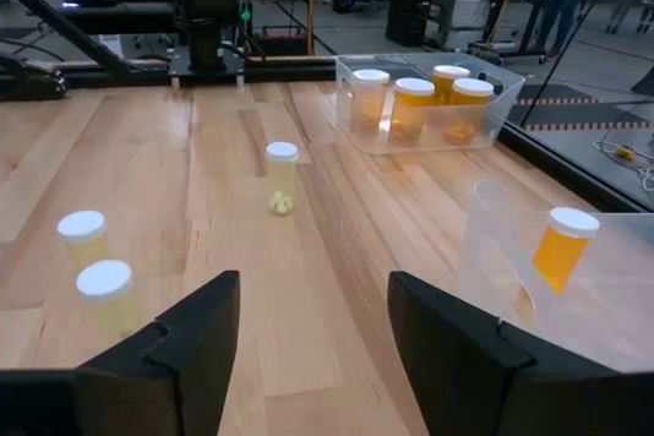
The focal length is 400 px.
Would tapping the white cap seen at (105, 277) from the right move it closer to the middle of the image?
No.
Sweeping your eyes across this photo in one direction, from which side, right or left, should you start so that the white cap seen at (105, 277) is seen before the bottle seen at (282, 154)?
Left.
